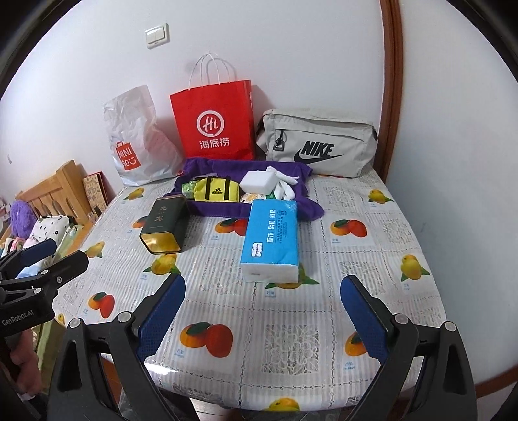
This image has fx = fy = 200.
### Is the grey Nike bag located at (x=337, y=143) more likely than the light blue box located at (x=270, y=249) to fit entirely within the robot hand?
No.

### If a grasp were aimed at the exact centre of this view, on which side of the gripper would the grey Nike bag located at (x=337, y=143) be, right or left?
Right.

